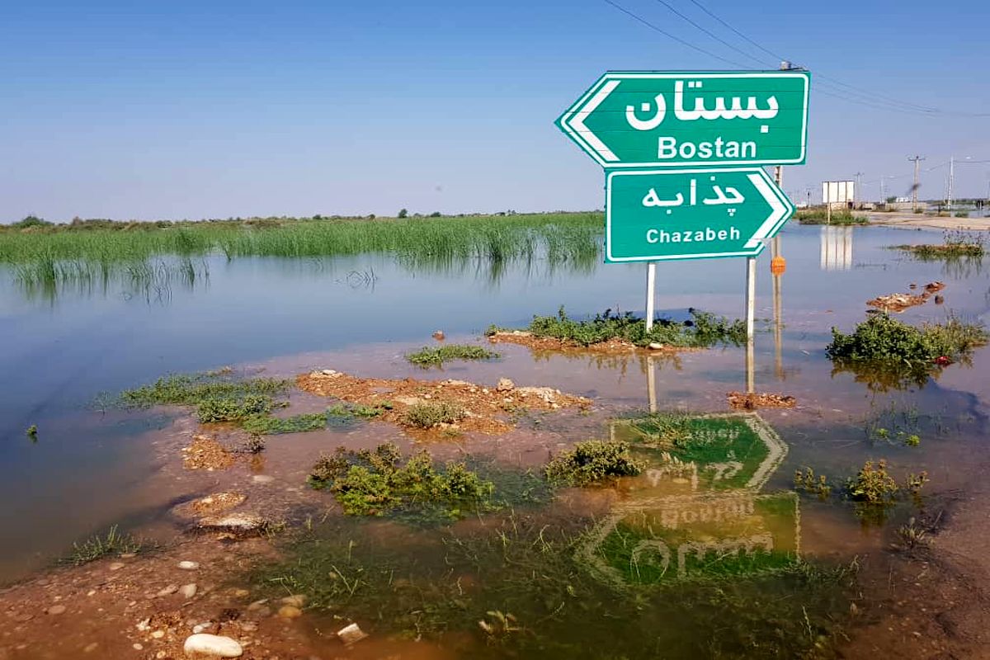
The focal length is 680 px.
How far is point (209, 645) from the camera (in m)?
2.697
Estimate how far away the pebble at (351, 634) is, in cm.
280.5
